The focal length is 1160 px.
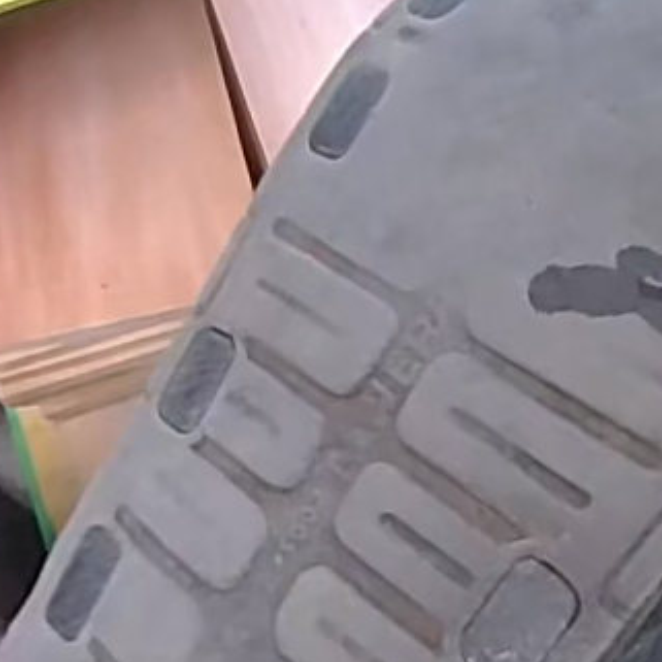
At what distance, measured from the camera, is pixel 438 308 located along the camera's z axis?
0.611ft

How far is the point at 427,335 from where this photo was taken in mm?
186

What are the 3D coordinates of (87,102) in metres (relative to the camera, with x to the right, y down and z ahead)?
(-0.125, -0.117, 0.590)

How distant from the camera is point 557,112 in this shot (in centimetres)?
18.9

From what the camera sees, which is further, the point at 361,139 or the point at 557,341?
the point at 361,139

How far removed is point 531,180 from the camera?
7.36 inches

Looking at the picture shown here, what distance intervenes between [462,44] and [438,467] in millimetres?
76

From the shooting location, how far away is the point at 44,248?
1.864 ft

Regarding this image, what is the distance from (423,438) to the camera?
18.1cm

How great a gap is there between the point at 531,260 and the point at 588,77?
0.110 ft

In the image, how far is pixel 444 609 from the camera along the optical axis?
17.1cm

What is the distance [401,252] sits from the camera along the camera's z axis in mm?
193

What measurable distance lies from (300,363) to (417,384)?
0.023 metres

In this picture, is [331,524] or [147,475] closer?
[331,524]

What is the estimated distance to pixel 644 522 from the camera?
16.1 centimetres

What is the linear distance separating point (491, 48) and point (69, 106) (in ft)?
1.390

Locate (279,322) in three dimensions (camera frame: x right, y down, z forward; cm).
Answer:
(-0.9, -0.2, 20.2)

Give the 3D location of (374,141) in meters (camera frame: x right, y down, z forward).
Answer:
(0.008, -0.034, 0.206)

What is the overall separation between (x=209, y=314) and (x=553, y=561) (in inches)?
3.08
